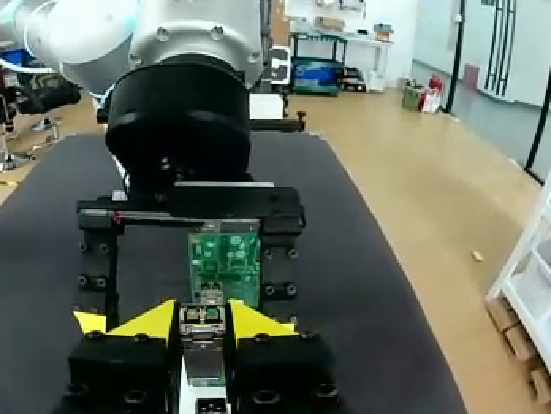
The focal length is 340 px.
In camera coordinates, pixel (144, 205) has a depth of 188 mm.
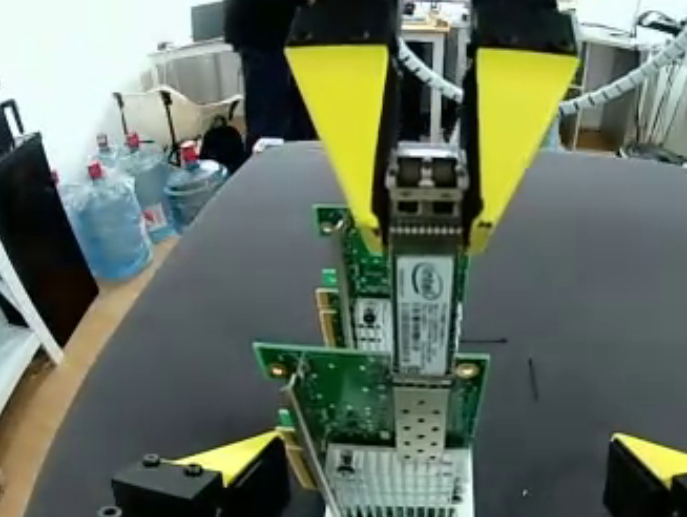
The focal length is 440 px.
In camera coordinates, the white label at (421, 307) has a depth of 103 mm.
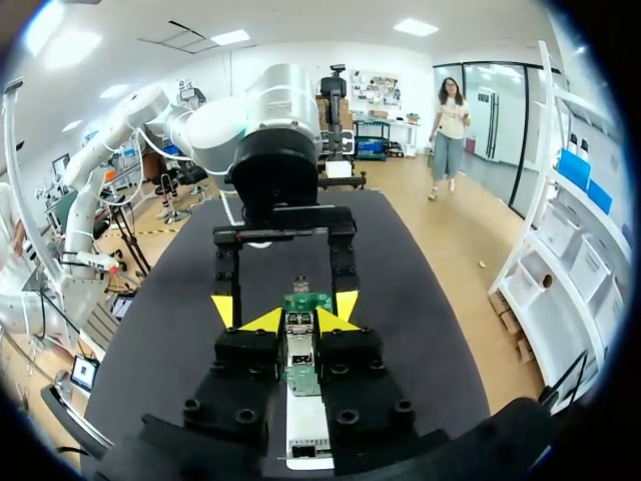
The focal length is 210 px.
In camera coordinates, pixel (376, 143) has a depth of 3380 mm.
